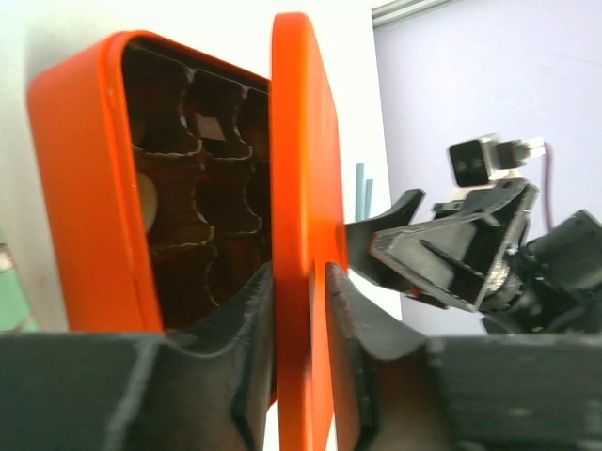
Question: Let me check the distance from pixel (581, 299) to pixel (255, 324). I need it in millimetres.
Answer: I'd say 314 mm.

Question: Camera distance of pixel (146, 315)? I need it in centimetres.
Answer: Close to 14.0 cm.

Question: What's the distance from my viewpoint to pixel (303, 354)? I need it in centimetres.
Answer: Maybe 12.2 cm.

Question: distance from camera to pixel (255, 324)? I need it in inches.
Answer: Pixel (255, 324) sits about 3.7 in away.

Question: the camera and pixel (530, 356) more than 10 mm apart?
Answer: Yes.

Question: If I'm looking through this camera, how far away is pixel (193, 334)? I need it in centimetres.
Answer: About 8.1 cm from the camera.

